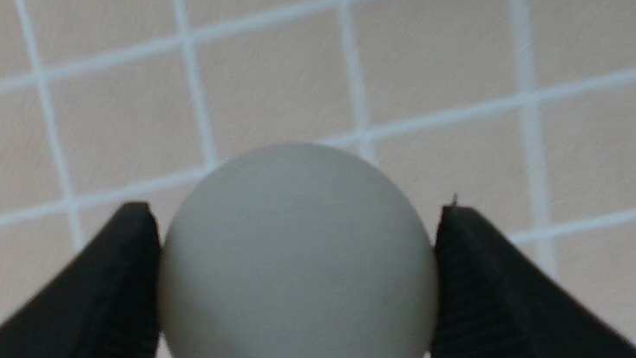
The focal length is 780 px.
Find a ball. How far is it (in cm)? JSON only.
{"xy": [298, 281], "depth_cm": 9.3}
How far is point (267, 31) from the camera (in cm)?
24.6
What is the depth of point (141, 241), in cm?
10.4
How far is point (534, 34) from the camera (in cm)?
24.0
